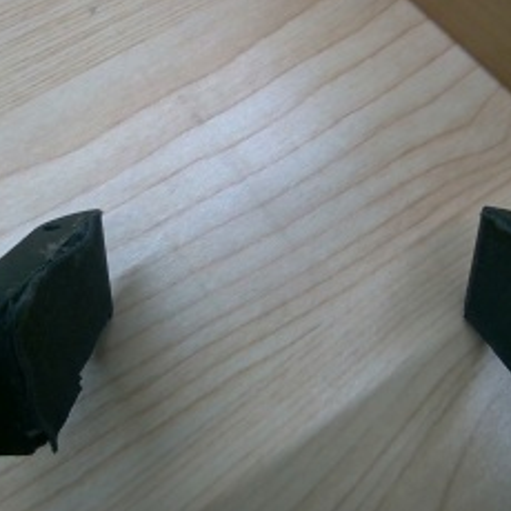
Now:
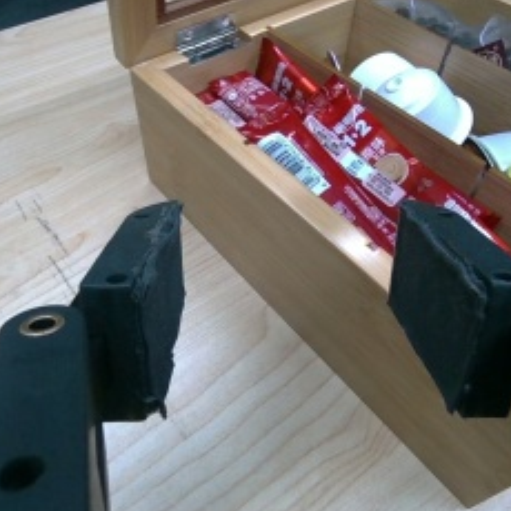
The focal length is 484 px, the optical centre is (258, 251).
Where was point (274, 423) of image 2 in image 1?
[350, 108]
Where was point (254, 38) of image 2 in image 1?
out of view
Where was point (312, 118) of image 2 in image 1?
out of view
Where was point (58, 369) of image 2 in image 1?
on the gripper
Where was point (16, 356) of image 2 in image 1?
on the gripper
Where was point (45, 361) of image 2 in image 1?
on the gripper
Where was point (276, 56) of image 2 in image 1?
out of view
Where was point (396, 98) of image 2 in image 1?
out of view
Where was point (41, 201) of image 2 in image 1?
out of view
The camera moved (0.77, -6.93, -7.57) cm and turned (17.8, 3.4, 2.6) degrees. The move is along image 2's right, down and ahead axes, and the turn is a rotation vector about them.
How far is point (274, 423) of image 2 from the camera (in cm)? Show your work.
Same point in image 1: (350, 108)
Lens distortion: small
Corrected for the turn = (350, 108) rotated by (-17.8, -3.4, -2.6) degrees = (314, 260)
Shift in y = 260 − 423 = -163 px
Pixels from centre = 260 − 251 = 9 px
Depth = (focal length × move down − pixels from centre × move ahead) ÷ shift = (484 × (-6.93) − 9 × (-7.57)) ÷ (-163) = (-3354.12 − (-68.13)) ÷ (-163) = -3285.99 ÷ (-163) = 20.2 cm
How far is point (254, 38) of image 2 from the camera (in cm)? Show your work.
Same point in image 1: out of view, so can't triangulate
Depth by eye ≈ 25.4 cm
